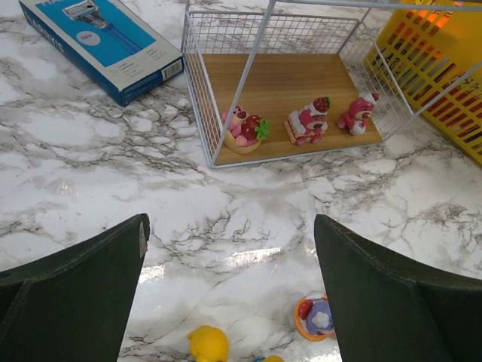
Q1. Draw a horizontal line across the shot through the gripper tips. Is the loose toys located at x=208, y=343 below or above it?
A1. below

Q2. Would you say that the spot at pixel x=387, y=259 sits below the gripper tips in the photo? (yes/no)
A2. yes

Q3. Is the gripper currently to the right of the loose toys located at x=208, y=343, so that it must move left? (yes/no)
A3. yes

